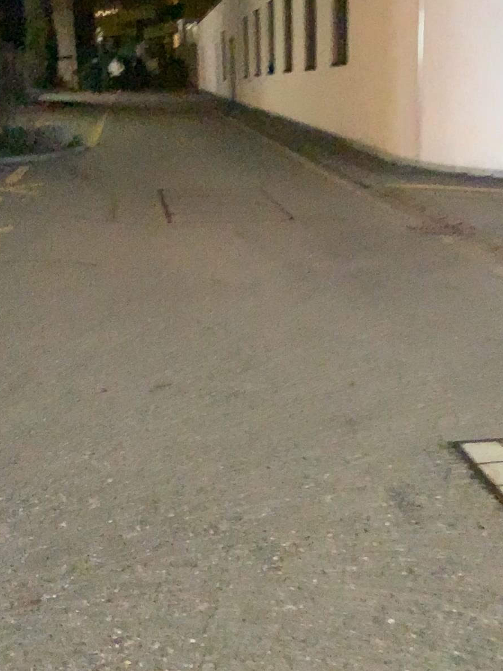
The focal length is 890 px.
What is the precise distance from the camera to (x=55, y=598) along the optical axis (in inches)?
96.3

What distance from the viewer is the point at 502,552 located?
2.66 meters

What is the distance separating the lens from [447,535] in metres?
2.75

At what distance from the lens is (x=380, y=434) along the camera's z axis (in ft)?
11.5

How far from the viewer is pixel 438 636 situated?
2.29 m

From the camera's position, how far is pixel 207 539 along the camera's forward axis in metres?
2.74

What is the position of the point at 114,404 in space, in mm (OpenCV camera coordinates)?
(-573, 289, 3763)

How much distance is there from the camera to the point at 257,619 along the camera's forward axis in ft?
7.74

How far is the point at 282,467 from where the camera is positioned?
127 inches

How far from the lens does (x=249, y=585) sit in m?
2.50

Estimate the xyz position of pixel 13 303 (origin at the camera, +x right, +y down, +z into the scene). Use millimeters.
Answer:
(-1322, -177, 4959)

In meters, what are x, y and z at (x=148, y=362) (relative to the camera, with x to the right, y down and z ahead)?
(-0.49, 0.13, 4.24)

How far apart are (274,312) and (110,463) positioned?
1.84 m

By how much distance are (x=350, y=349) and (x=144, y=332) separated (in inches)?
41.7
